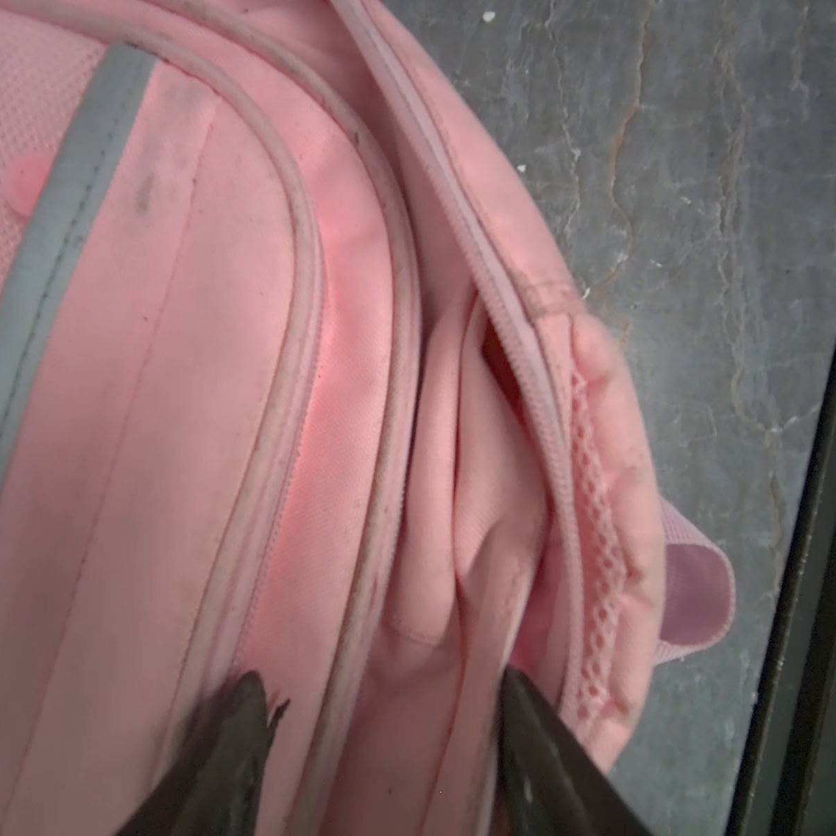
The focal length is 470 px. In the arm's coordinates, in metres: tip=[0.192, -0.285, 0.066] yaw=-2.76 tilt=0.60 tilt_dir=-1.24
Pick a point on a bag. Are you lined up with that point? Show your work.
Bag: at (177, 378)
Spot straight below the gripper: (373, 614)
Error right in the image ≈ -0.042 m
Error up in the image ≈ 0.060 m
Image right, in the arm's axes = (cos(yaw), sin(yaw)) = (cos(-2.76), sin(-2.76)) = (-0.928, -0.372)
Image up, in the arm's axes = (-sin(yaw), cos(yaw)) = (0.372, -0.928)
Move = error right × image right + error up × image up = -0.042 × (-0.928, -0.372) + 0.060 × (0.372, -0.928) = (0.061, -0.040) m
Goal = tip + move = (0.192, -0.285) + (0.061, -0.040) = (0.253, -0.325) m
Distance to move = √(0.061² + (-0.040)²) = 0.073 m
Lined up (within 0.02 m)? 0.073 ≥ 0.02, so no
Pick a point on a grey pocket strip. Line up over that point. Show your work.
Grey pocket strip: at (103, 120)
Spot straight below the gripper: (373, 614)
Error right in the image ≈ -0.059 m
Error up in the image ≈ 0.112 m
Image right, in the arm's axes = (cos(yaw), sin(yaw)) = (cos(-2.76), sin(-2.76)) = (-0.928, -0.372)
Image up, in the arm's axes = (-sin(yaw), cos(yaw)) = (0.372, -0.928)
Move = error right × image right + error up × image up = -0.059 × (-0.928, -0.372) + 0.112 × (0.372, -0.928) = (0.096, -0.082) m
Goal = tip + move = (0.192, -0.285) + (0.096, -0.082) = (0.288, -0.367) m
Distance to move = √(0.096² + (-0.082)²) = 0.126 m
Already lined up (within 0.02 m)? 0.126 ≥ 0.02, so no
